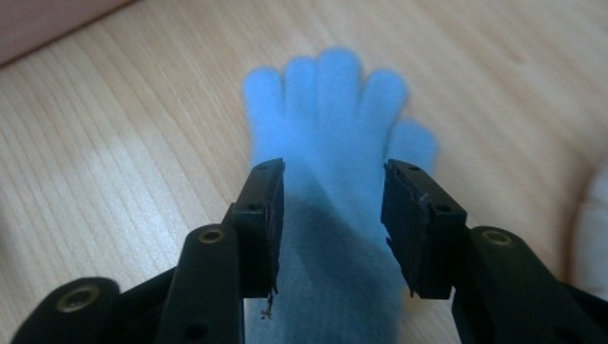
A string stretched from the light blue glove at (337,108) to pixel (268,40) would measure 2.0 in.
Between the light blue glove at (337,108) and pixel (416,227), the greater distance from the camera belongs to the light blue glove at (337,108).
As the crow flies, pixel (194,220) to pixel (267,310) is 2.1 in.
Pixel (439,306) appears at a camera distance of 4.8 in.
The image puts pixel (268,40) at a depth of 6.1 in.
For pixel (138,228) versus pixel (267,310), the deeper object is pixel (138,228).
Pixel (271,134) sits 5.4 in from the camera.
